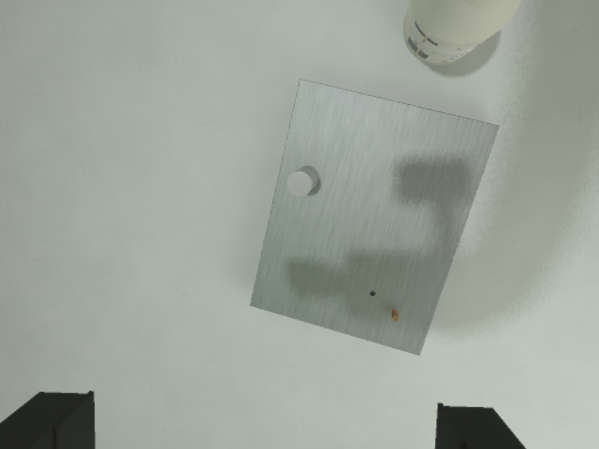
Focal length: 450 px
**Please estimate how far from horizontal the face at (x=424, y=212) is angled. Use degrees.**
0 degrees.

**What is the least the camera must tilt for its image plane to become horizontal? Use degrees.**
17 degrees.

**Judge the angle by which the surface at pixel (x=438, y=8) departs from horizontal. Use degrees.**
62 degrees.

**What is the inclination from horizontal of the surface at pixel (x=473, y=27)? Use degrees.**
62 degrees.

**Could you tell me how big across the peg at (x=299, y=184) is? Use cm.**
2 cm.

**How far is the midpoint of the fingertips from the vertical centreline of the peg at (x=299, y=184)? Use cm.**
5 cm.

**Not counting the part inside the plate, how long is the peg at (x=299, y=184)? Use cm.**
4 cm.

